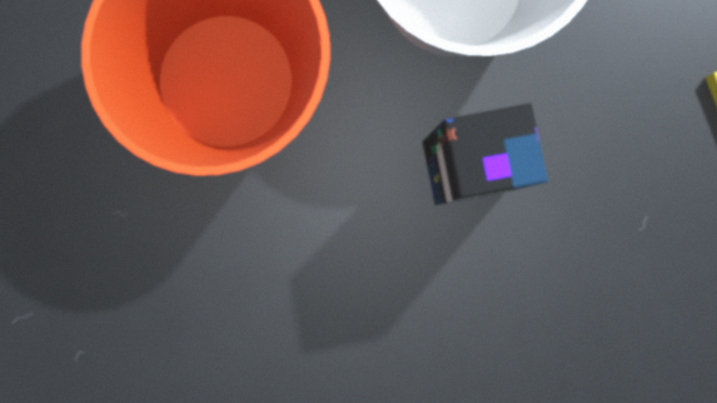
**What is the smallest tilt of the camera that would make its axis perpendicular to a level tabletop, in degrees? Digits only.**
2

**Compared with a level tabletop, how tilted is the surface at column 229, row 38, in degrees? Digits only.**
0

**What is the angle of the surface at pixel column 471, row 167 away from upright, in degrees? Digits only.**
90

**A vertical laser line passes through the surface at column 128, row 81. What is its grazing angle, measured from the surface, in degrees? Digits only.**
10

